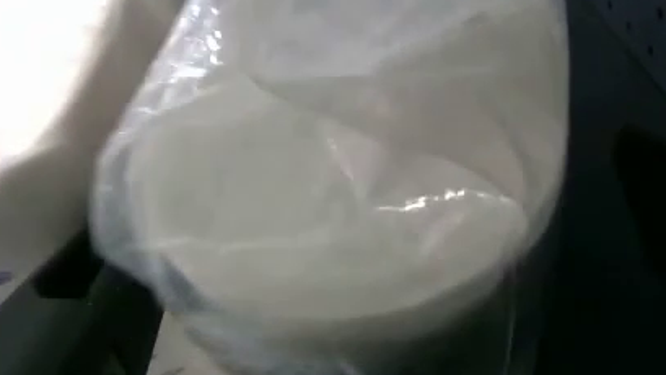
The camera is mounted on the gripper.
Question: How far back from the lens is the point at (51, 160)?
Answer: 9.7 centimeters

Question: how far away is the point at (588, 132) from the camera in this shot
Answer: 26.8 centimeters

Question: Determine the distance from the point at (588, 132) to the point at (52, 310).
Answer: 26.1 centimeters

